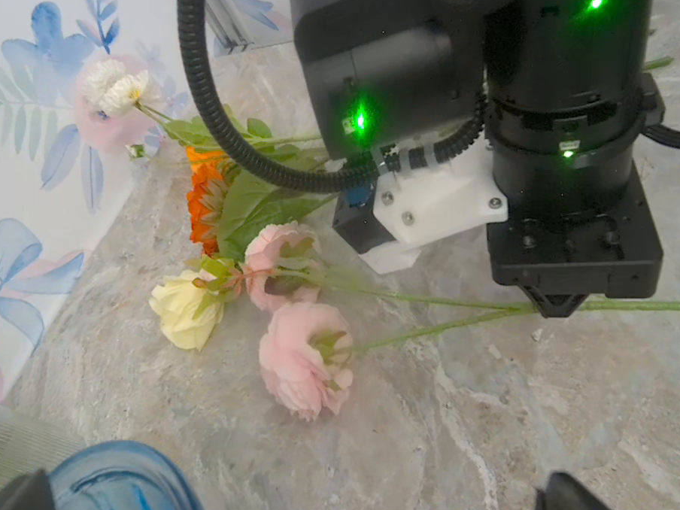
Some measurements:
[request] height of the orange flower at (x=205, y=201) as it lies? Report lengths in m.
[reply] Roughly 0.065 m.
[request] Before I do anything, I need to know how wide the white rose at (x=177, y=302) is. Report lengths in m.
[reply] Roughly 0.051 m.
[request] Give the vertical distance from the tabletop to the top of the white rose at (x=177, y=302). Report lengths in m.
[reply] Roughly 0.055 m.
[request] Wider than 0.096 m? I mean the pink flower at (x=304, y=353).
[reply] No.
